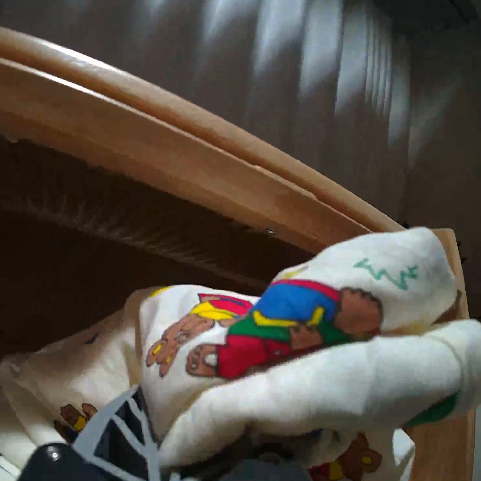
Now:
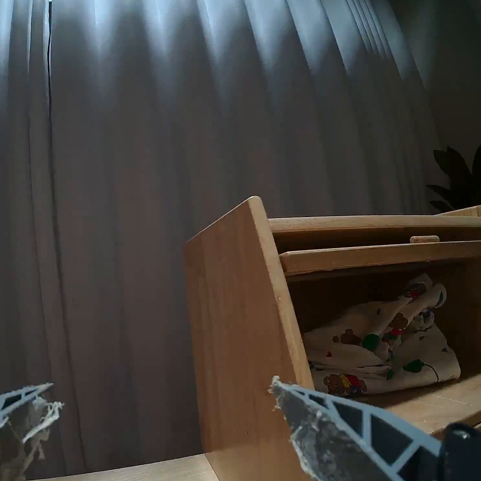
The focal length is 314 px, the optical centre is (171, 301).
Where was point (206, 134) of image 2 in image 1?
hidden
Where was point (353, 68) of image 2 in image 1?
[342, 110]
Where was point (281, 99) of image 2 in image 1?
[254, 103]
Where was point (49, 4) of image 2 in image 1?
out of view
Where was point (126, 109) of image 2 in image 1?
[83, 36]
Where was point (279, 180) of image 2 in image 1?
hidden
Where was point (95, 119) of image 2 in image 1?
[44, 32]
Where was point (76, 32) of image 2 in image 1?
out of view
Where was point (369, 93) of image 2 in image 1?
[348, 141]
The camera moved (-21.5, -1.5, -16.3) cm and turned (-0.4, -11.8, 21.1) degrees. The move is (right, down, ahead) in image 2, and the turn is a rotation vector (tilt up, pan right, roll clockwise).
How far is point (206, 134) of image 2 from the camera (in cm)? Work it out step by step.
Same point in image 1: hidden, so can't triangulate
Depth: about 115.2 cm
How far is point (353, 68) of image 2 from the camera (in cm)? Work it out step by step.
Same point in image 1: (342, 110)
Lens distortion: too large to triangulate
Depth: about 126.7 cm
